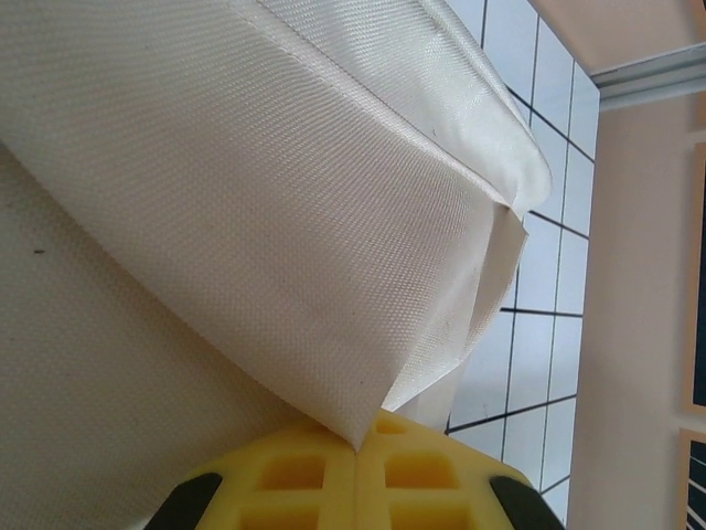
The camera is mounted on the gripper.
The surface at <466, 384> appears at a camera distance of 36.3 centimeters.
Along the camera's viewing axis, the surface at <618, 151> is 59.5 centimeters out.
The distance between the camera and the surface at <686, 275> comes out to 52.9 centimeters.
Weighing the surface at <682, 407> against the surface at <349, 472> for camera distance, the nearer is the surface at <349, 472>.
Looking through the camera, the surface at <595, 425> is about 56.5 centimeters away.
